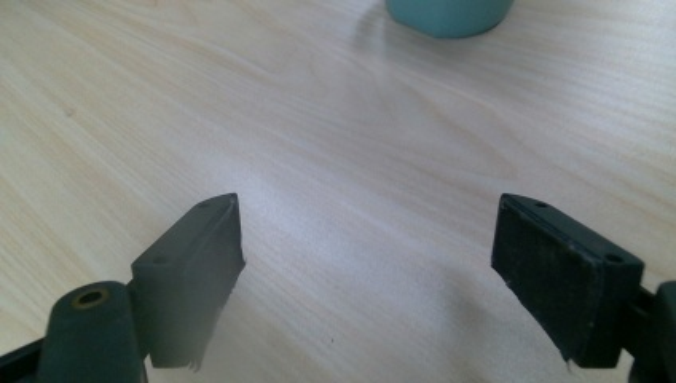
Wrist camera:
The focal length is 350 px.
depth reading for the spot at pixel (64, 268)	5.5 inches
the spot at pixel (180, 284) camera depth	2.5 inches
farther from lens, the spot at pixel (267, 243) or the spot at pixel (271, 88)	The spot at pixel (271, 88)
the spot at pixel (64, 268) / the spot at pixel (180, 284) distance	4.5 inches
